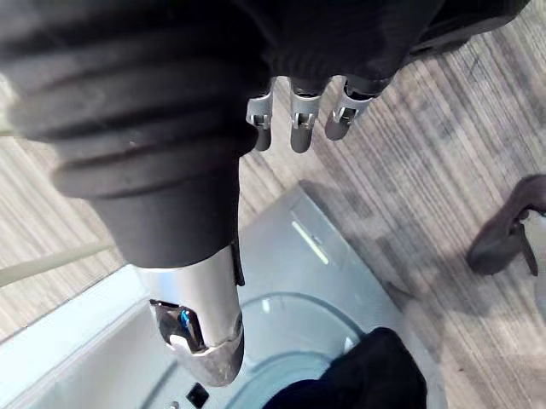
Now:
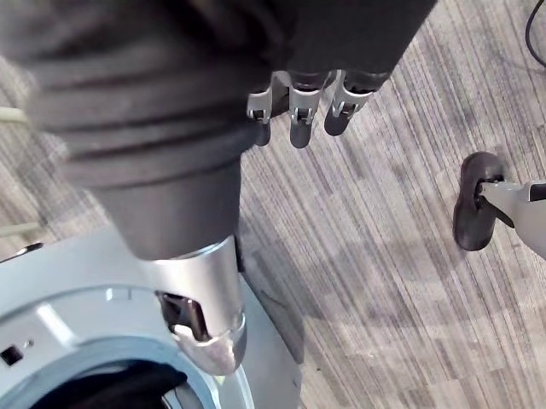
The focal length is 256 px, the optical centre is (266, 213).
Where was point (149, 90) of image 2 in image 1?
on the gripper
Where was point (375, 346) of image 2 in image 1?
[543, 344]
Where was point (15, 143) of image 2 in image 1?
hidden
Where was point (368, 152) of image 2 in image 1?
out of view
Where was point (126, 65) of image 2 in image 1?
on the gripper
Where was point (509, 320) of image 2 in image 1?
out of view
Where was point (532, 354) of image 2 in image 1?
out of view
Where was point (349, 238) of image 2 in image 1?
hidden
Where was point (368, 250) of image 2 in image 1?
out of view
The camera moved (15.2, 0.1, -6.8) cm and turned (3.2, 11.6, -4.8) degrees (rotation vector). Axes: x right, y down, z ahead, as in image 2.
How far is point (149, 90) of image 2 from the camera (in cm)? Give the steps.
Match in image 1: it moves with the camera, so can't triangulate
Depth by eye ≈ 4.3 cm
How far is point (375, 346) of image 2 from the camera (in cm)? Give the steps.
Match in image 1: (543, 344)
Lens distortion: too large to triangulate
Depth by eye ≈ 66.4 cm
